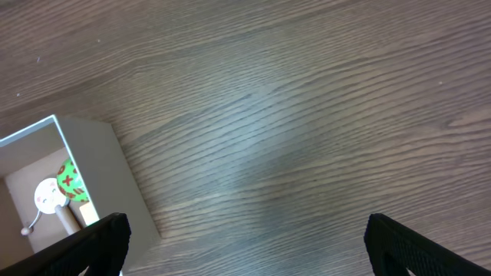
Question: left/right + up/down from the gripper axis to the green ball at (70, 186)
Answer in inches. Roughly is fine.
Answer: Shift 8 in left and 4 in down.

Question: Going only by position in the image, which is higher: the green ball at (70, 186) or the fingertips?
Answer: The green ball at (70, 186) is higher in the image.

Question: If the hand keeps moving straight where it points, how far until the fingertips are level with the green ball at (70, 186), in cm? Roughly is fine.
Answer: About 17 cm, forward only.

